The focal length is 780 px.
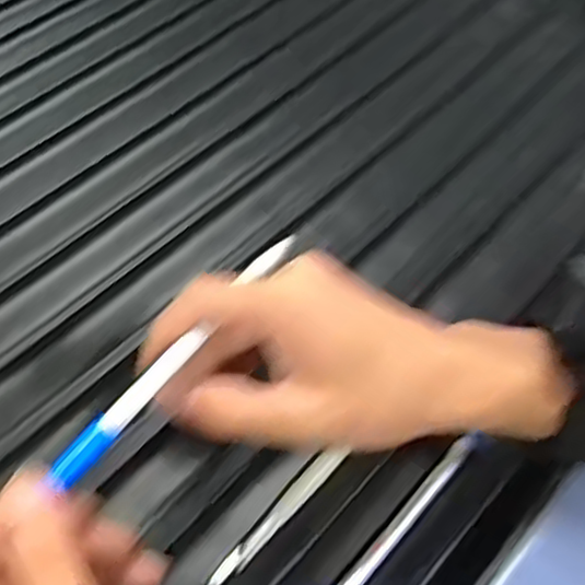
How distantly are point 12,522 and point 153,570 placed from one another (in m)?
0.06

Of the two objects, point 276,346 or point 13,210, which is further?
point 13,210

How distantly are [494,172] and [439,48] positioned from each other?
0.17 metres

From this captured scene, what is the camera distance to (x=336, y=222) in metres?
0.52

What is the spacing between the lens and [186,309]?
33.2 cm

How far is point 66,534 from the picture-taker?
278 mm

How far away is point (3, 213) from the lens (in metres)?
0.55

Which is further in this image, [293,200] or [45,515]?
[293,200]

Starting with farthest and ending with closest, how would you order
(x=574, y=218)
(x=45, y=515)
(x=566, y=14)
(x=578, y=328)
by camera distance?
(x=566, y=14) > (x=574, y=218) > (x=578, y=328) > (x=45, y=515)

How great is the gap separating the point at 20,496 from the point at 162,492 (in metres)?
0.13

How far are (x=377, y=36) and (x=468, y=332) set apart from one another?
0.39 metres

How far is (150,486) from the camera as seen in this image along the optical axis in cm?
40.3

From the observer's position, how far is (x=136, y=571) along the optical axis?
31.2cm

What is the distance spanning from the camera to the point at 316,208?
523 millimetres

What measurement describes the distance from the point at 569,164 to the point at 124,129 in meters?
0.32

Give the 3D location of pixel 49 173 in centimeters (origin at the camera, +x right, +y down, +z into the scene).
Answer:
(-17.5, -8.6, 55.9)

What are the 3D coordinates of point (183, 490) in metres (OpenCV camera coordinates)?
(-0.052, 0.094, 0.378)

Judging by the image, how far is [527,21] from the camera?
630mm

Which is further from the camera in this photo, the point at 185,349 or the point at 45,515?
the point at 185,349

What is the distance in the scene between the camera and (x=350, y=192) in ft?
1.75

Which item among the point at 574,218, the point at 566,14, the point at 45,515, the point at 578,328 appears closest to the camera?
the point at 45,515

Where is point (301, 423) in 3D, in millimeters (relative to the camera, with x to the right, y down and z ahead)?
(4, 54, 327)
